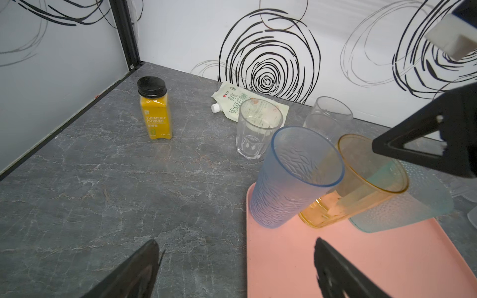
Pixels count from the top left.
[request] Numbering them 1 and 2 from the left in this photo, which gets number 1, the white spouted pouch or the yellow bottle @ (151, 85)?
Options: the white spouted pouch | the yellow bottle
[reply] the yellow bottle
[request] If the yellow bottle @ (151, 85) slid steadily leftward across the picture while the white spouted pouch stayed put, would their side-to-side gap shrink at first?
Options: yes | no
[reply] no
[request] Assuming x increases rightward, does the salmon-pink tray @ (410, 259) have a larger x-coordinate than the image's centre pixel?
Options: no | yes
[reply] yes
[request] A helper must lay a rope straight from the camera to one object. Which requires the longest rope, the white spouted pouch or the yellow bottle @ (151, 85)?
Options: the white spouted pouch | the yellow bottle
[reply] the white spouted pouch
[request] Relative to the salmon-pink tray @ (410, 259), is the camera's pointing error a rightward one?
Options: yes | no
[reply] no
